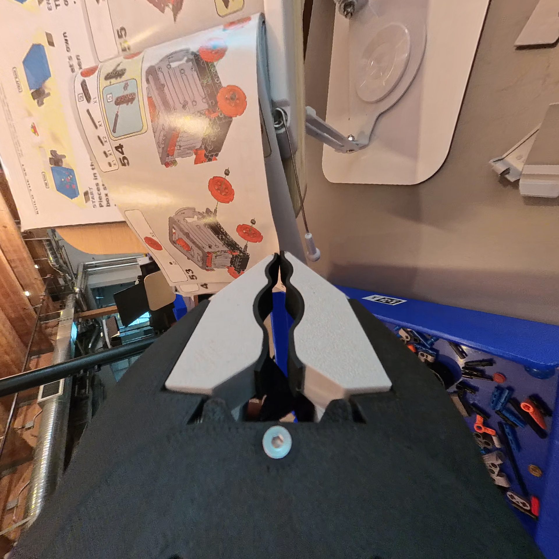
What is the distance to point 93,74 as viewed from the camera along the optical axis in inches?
5.66

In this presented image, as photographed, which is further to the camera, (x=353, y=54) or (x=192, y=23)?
(x=353, y=54)

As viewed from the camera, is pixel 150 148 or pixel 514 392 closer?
pixel 150 148

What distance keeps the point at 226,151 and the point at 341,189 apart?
0.24 meters

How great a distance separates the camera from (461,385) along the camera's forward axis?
0.24 metres

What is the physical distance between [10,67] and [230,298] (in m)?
0.27

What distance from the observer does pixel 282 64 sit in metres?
0.13

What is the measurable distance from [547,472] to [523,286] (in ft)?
0.43

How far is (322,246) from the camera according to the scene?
382 mm

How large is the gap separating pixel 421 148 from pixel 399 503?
283 millimetres

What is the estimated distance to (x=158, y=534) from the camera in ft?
0.12

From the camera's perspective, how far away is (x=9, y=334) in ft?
13.61

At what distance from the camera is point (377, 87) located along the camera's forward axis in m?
0.25

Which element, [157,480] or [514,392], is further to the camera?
[514,392]

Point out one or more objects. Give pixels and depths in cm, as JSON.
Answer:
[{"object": "blue plastic parts bin", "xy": [453, 326], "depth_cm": 16.8}, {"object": "stand", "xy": [378, 90], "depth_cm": 24.9}]

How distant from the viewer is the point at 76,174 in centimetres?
19.0

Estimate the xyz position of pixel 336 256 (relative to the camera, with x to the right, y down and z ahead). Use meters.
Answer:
(0.087, -0.036, 0.362)

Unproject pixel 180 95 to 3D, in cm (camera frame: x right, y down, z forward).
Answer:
(-5.5, -10.2, 13.0)
